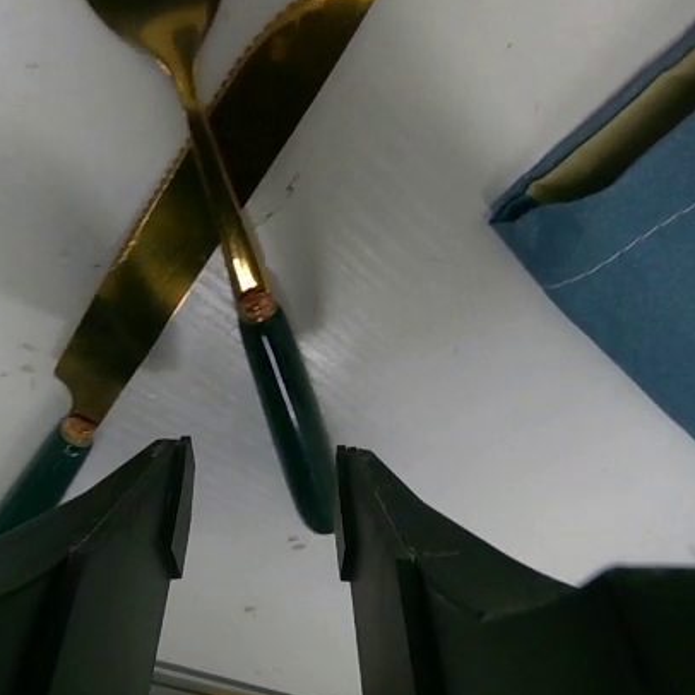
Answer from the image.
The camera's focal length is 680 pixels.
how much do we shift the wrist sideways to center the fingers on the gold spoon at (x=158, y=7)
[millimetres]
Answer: 14 mm left.
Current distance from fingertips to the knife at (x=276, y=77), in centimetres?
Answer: Distance is 7.7 cm.
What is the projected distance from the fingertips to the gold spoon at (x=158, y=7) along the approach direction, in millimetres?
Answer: 31 mm from the fingertips.
